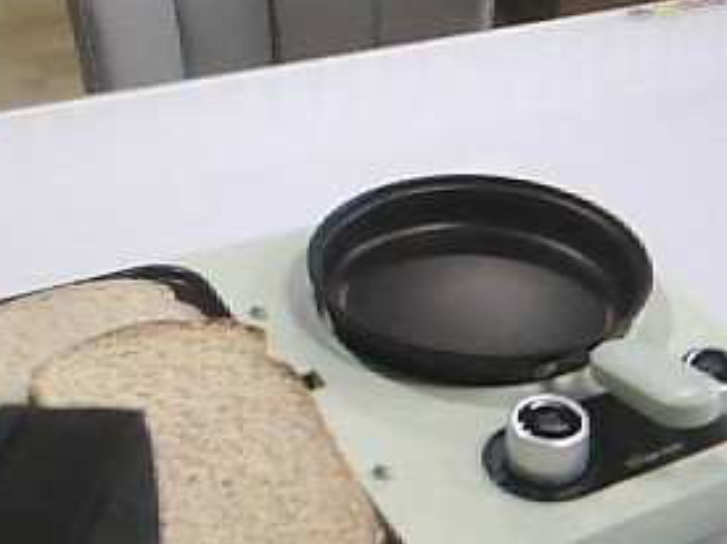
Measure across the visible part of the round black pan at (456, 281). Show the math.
Physical size ≈ 16.0 cm
Edges: (313, 279), (651, 279)
Size in pixels = 651 − 313 = 338 px
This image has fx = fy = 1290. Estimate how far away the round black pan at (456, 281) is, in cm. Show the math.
Depth = focal length × physical size ÷ size in pixels = 1290 × 16.0 ÷ 338 = 61.1 cm
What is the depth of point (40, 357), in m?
0.537
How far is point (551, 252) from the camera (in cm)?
66.6
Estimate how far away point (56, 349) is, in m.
0.540
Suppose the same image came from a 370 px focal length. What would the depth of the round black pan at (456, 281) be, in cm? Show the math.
Depth = focal length × physical size ÷ size in pixels = 370 × 16.0 ÷ 338 = 17.5 cm
